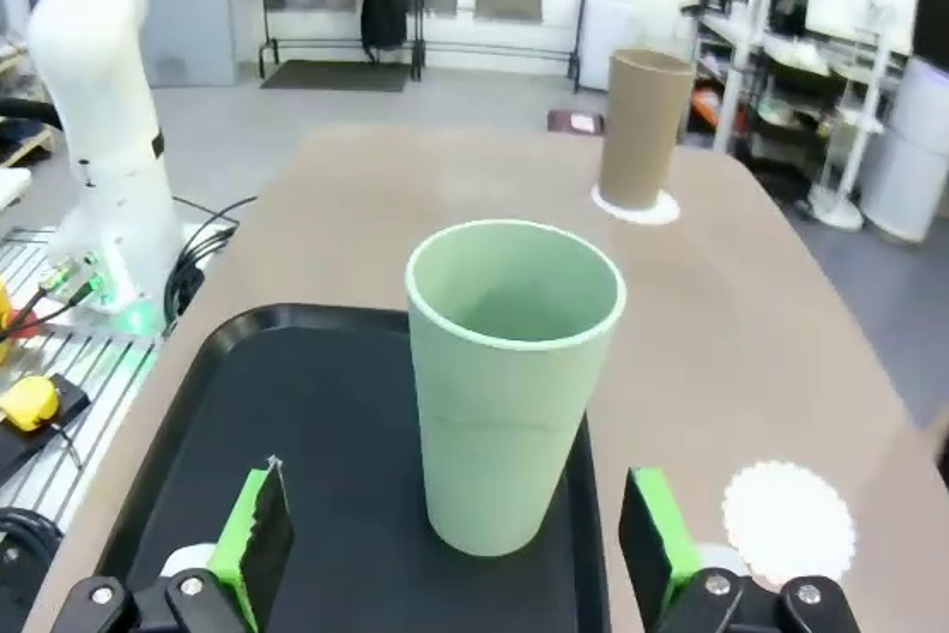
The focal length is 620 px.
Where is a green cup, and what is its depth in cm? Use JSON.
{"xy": [512, 382], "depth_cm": 21.8}
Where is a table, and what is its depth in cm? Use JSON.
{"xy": [746, 341], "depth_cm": 46.4}
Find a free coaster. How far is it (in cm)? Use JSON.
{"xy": [783, 517], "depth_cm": 32.9}
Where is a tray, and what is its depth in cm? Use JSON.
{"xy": [303, 443], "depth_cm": 36.9}
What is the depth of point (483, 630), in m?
0.28
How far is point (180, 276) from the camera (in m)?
0.69
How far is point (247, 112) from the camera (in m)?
3.25
